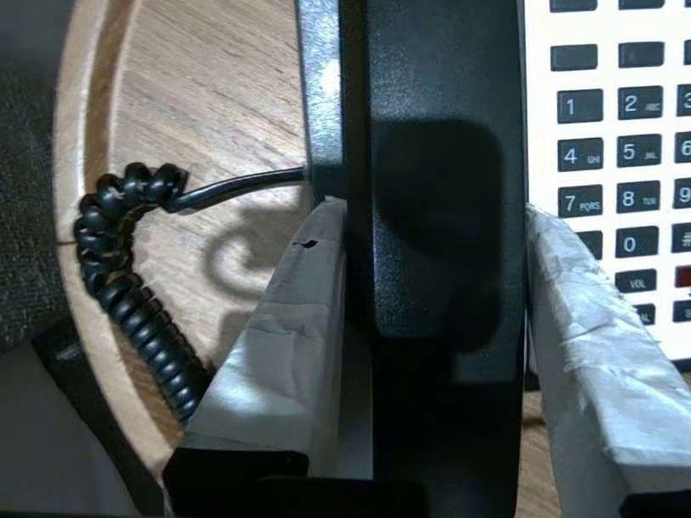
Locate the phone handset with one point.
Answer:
(433, 147)

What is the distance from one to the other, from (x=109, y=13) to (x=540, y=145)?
16.7 cm

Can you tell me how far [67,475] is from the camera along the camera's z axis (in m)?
0.431

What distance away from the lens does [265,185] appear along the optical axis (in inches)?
8.73

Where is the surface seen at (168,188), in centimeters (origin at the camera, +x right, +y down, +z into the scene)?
(-6.7, -2.7, 21.6)

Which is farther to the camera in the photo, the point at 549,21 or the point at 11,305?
the point at 11,305

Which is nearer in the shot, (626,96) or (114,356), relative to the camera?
(626,96)

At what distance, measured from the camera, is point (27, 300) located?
16.88 inches

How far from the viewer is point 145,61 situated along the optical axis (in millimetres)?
220

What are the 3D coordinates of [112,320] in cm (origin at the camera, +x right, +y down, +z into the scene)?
(-8.8, 2.3, 21.5)

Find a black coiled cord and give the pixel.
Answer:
(129, 291)

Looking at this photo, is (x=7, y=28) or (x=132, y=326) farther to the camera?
(x=7, y=28)

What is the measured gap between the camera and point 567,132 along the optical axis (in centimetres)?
17.6

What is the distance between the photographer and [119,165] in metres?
0.221

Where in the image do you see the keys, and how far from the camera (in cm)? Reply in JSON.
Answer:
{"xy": [637, 147], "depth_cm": 17.8}

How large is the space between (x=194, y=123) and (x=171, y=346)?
87 mm

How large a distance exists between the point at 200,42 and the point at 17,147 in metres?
0.369

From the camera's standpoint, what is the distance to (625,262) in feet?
0.615

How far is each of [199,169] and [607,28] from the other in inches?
6.11

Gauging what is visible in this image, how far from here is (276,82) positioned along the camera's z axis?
217 millimetres
